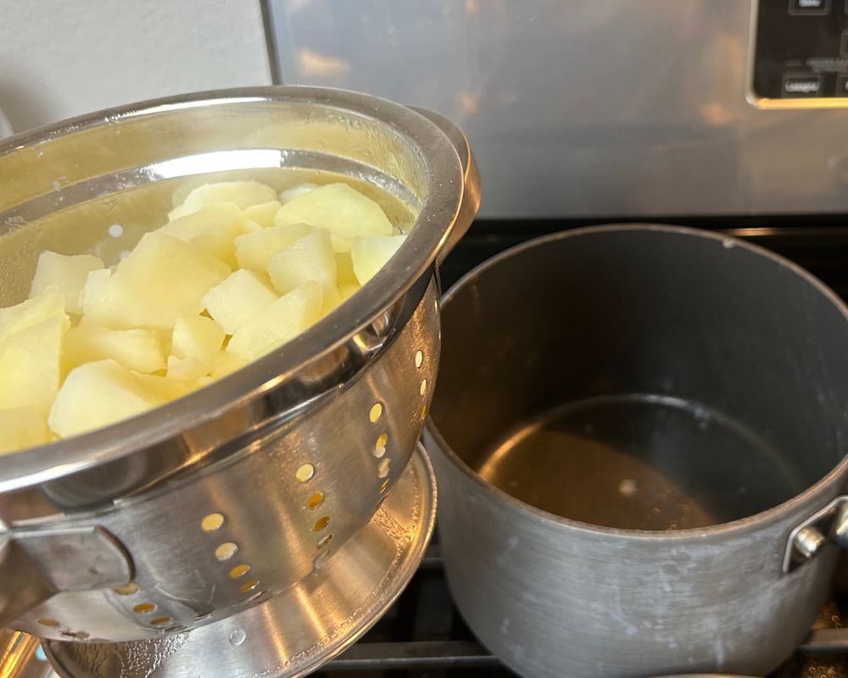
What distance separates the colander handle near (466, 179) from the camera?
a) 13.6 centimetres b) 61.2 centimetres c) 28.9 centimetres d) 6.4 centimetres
b
